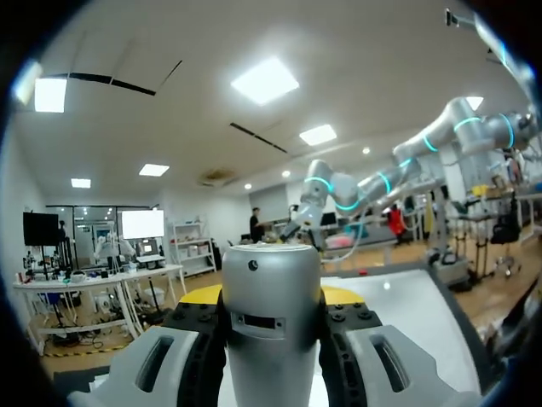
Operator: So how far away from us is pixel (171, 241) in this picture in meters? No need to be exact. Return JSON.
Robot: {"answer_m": 4.3}
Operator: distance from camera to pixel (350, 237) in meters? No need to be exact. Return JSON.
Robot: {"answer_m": 1.7}
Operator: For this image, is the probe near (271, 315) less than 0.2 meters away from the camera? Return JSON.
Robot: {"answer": true}
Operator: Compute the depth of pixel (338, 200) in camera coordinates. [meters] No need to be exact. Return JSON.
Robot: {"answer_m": 0.6}
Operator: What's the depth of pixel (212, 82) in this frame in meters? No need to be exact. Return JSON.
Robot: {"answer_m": 1.6}
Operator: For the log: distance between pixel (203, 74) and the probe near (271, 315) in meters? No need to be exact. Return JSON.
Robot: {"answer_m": 2.1}
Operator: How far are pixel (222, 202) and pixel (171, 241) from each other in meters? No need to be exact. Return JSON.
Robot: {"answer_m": 2.3}
